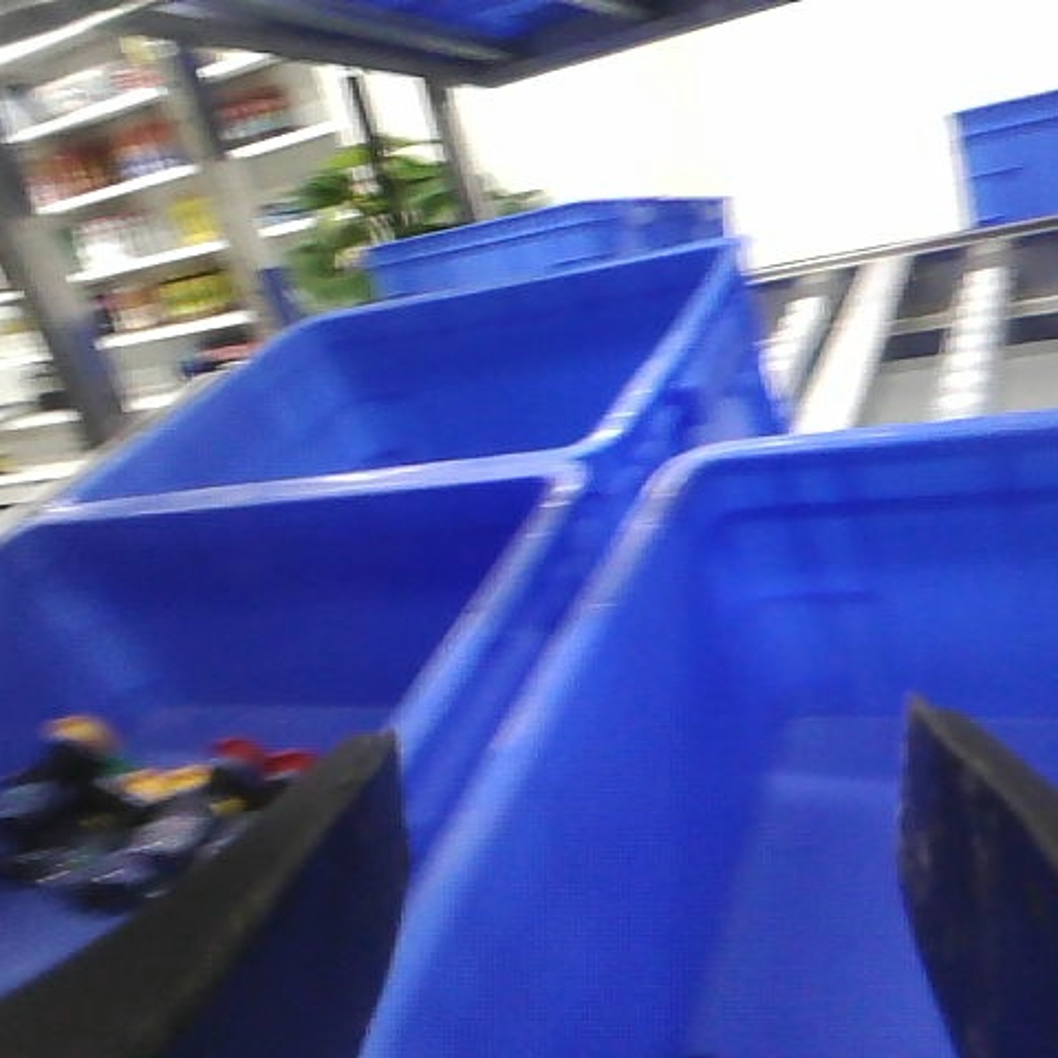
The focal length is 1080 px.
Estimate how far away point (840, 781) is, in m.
0.519
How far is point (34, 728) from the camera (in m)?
0.699
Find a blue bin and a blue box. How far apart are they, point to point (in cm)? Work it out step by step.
Blue bin: at (662, 869), depth ≈ 42.5 cm
Blue box: at (613, 369), depth ≈ 86.5 cm
Difference in the image plane ≈ 25.1 cm
Depth difference = 86.5 - 42.5 = 44.0 cm
Total distance = √(difference in the image plane² + depth difference²) = √(25.1² + 44.0²) = 50.7 cm
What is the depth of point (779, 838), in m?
0.501
